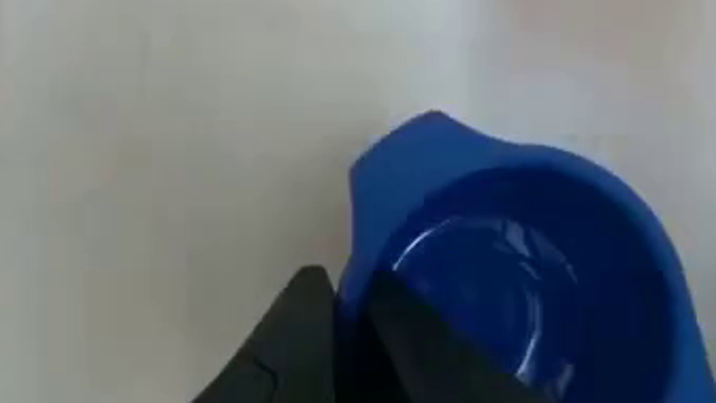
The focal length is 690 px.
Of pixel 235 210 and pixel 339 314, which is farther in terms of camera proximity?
pixel 235 210

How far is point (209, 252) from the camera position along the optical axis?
0.365 ft

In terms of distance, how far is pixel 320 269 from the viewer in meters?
0.104

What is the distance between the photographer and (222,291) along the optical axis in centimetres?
11.2

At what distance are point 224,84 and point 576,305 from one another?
0.061 m

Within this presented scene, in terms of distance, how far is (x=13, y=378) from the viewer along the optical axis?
0.111 metres

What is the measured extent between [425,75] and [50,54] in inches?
2.41

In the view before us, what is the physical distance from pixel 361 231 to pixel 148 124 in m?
0.041

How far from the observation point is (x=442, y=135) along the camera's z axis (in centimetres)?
9.9

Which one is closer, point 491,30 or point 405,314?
point 405,314

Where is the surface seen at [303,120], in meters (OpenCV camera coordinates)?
(-0.009, -0.013, 0.111)

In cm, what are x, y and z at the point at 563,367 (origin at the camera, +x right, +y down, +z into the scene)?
(2.7, 2.2, 9.6)

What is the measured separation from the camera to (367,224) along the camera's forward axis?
3.65 inches

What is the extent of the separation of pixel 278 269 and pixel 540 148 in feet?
0.145

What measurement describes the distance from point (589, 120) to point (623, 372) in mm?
40

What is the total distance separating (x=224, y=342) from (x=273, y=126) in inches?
1.43

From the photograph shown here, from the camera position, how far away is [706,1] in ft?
0.368

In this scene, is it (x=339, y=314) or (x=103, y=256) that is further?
(x=103, y=256)

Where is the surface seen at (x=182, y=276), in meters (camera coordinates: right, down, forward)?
(-0.029, 0.012, 0.111)

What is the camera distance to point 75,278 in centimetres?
11.0

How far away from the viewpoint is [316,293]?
0.307 ft
